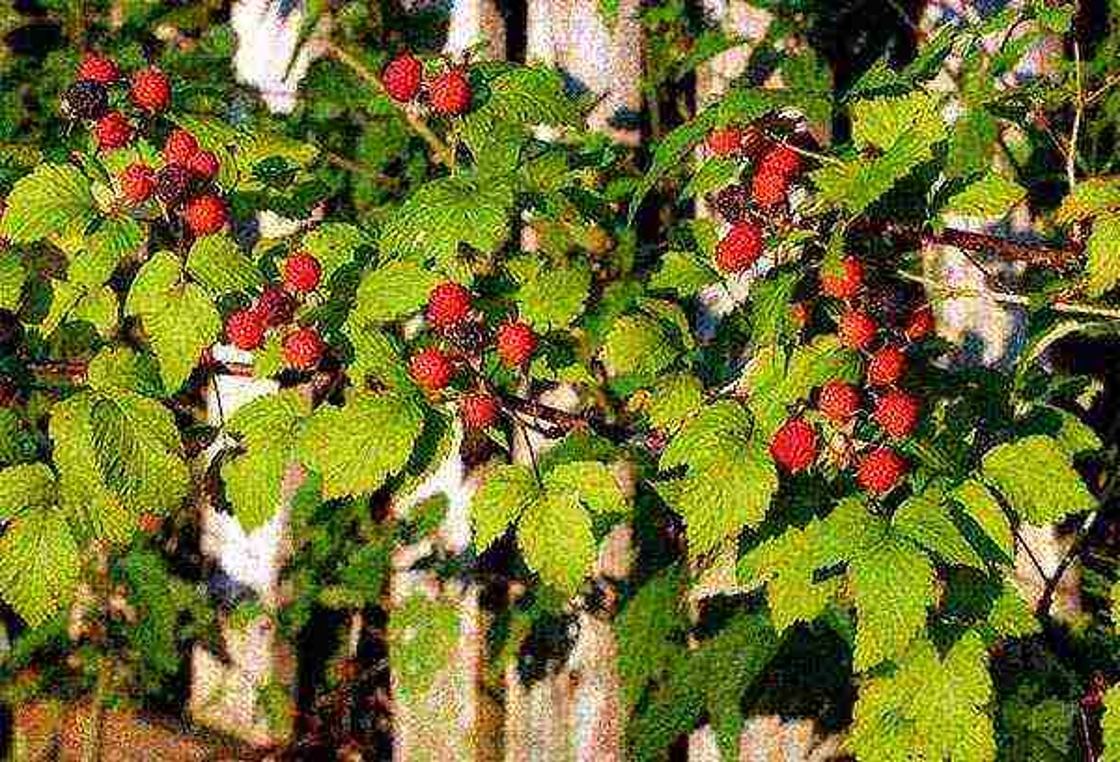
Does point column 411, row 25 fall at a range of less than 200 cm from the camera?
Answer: Yes.
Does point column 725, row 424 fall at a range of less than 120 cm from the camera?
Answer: Yes.
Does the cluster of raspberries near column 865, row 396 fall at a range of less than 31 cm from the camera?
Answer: No.
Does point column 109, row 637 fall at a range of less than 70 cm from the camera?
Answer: No.
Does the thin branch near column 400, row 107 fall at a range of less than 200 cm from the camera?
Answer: Yes.
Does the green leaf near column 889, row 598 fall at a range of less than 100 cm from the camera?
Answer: Yes.
